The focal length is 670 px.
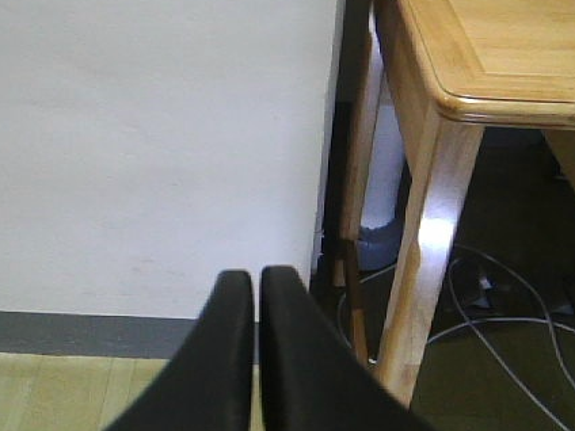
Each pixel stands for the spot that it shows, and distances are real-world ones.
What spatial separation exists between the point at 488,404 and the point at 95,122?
0.817m

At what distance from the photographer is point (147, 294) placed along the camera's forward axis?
1.107m

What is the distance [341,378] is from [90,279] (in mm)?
1052

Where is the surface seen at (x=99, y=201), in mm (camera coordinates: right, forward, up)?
(-274, 973, 20)

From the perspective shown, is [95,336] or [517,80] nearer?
[517,80]

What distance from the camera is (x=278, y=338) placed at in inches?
3.71

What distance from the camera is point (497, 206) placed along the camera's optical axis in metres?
1.623

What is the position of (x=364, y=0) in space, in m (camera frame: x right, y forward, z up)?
(0.112, 0.959, 0.313)

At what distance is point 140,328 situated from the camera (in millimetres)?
1155

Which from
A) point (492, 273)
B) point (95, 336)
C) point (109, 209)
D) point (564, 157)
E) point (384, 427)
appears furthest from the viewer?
point (492, 273)

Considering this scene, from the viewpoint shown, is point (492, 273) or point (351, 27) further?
point (492, 273)

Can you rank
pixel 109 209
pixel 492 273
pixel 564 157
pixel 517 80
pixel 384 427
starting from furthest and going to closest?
pixel 492 273, pixel 109 209, pixel 564 157, pixel 517 80, pixel 384 427

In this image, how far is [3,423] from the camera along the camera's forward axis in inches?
42.75

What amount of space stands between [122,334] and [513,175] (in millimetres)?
1054

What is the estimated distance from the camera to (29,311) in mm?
1130

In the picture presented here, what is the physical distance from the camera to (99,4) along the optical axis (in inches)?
30.35

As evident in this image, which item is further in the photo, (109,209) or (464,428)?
(464,428)

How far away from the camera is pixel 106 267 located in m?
1.065

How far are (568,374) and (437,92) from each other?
90.8 cm

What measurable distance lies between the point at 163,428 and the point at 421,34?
0.589 m

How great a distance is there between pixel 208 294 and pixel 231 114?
0.353 meters

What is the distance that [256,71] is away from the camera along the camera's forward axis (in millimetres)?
834

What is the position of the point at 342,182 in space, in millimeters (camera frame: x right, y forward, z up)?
(104, 1279, 63)
